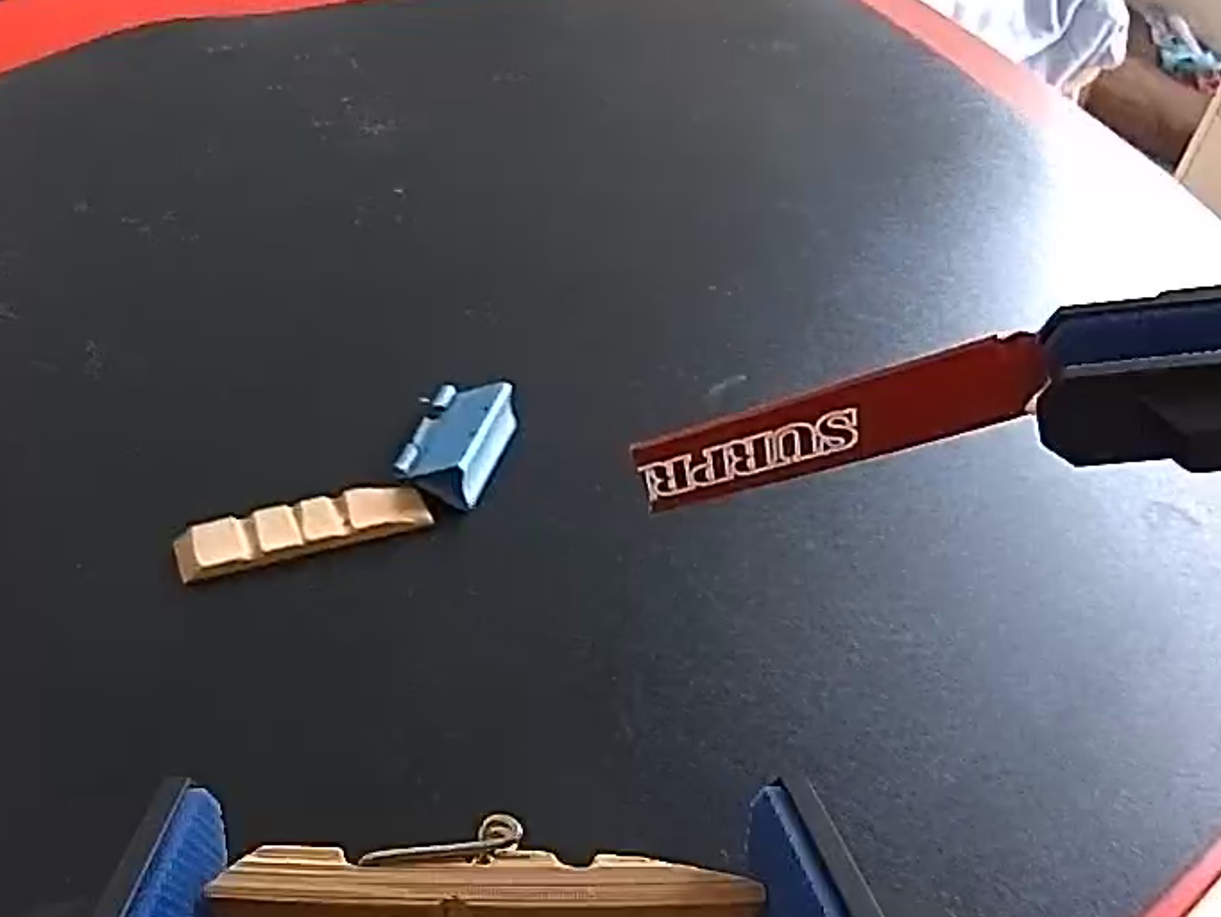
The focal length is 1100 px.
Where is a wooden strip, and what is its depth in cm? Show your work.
Location: (219, 547)
Endpoints: (174, 558), (423, 499)
Size in the image = √((423 - 174)² + (558 - 499)²) = 256 px
Actual size ≈ 6.0 cm
Depth = focal length · actual size / size in the image = 1100 · 6.0 / 256 = 25.8 cm
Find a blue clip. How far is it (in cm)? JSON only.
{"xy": [457, 443], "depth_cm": 26.5}
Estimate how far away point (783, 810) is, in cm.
10.9
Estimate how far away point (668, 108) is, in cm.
39.9
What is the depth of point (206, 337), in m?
0.292
